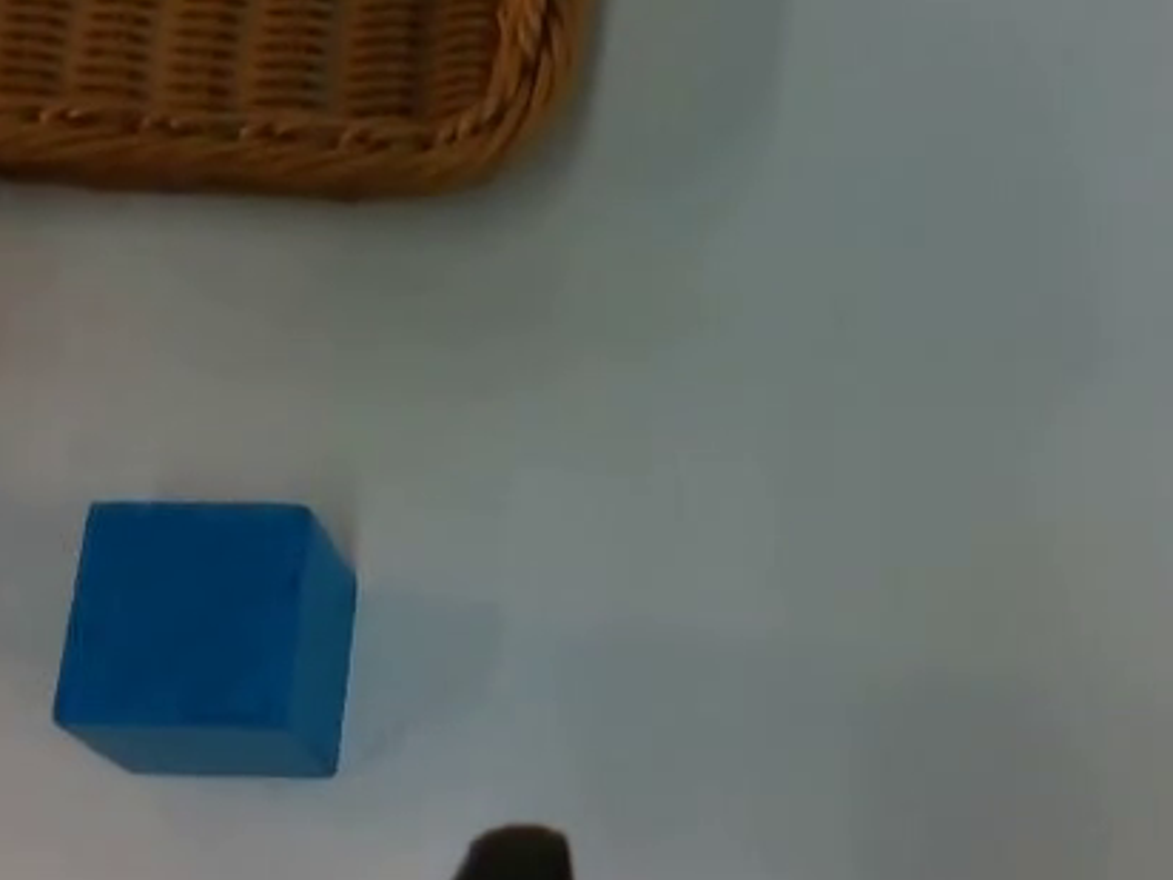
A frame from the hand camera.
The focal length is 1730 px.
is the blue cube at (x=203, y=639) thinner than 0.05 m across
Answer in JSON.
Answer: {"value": false}
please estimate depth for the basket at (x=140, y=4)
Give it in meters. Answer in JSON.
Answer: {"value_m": 0.475}
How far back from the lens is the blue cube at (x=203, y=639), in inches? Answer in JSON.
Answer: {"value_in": 14.4}
